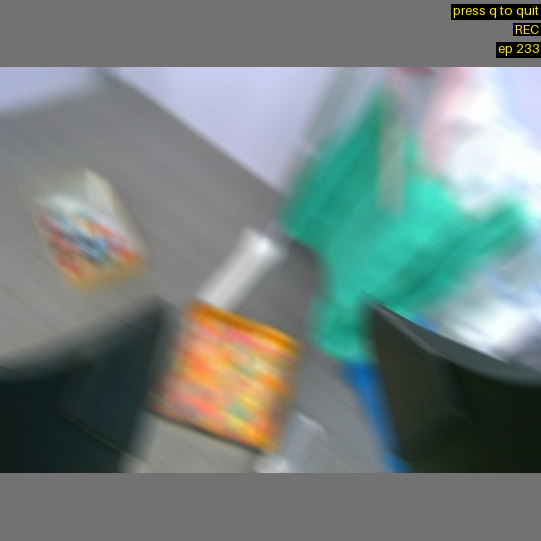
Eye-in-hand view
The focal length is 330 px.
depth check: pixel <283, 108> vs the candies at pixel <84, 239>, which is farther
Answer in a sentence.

In this photo, of pixel <283, 108> and the candies at pixel <84, 239>, the more distant one is pixel <283, 108>.

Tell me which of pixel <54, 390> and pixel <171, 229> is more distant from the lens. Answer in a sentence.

Given pixel <54, 390> and pixel <171, 229>, the farther one from the lens is pixel <171, 229>.

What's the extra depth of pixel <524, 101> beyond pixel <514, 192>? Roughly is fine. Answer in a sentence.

The range offset of pixel <524, 101> beyond pixel <514, 192> is 10 cm.

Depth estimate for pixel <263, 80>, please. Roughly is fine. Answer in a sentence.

From the viewpoint of this photo, pixel <263, 80> is 65 cm away.

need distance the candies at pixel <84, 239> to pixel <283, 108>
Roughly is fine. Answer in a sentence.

Measured point to point, the candies at pixel <84, 239> and pixel <283, 108> are 45 cm apart.

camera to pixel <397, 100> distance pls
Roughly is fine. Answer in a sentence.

Pixel <397, 100> is at a depth of 40 cm.

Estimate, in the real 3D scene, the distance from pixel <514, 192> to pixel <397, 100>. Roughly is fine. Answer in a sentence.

The distance separating pixel <514, 192> and pixel <397, 100> is roughly 20 cm.

